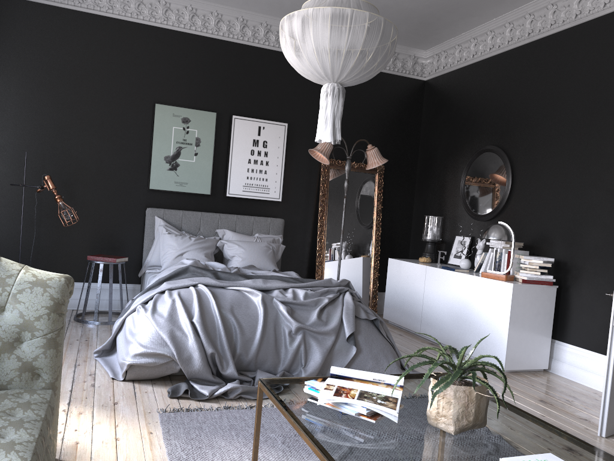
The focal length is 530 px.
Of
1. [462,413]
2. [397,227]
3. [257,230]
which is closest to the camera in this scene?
[462,413]

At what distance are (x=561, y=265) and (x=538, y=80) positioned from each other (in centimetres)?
207

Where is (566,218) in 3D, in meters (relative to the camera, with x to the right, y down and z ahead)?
(2.62, -0.23, 5.36)

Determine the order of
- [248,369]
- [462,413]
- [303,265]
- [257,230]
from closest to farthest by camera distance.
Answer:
[462,413] → [248,369] → [257,230] → [303,265]

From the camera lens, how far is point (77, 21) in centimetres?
622

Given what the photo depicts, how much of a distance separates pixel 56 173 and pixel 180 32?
2.30 m

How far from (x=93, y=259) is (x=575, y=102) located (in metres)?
5.34

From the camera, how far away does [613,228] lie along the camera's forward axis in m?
4.86

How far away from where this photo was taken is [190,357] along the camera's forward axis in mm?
3981

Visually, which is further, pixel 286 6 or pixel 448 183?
pixel 448 183

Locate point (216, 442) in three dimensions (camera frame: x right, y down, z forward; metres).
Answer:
(-0.52, 1.17, 3.08)

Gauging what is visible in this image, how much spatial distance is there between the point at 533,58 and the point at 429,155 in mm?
2098

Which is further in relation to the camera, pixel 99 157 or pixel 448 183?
pixel 448 183

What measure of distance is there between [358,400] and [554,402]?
3.05 metres

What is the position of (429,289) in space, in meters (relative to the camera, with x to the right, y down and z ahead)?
(1.47, 0.57, 6.37)

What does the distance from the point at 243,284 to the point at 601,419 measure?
118 inches

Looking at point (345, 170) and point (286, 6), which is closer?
point (286, 6)

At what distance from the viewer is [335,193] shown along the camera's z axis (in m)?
7.48

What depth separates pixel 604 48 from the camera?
200 inches

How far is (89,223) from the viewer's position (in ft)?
21.1

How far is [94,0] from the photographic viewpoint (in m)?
6.22

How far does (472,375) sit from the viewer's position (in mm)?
2013

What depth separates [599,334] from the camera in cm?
493
